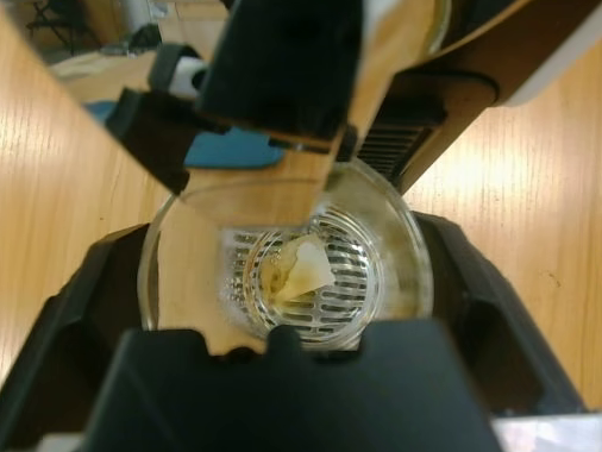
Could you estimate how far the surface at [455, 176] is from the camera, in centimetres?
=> 19.7 centimetres
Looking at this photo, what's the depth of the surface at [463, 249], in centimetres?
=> 9.5 centimetres
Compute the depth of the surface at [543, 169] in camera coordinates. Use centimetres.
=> 19.5 centimetres
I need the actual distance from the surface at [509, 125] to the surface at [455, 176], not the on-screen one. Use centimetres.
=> 4.0 centimetres
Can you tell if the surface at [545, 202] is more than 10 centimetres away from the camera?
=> yes
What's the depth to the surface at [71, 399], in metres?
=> 0.071 metres
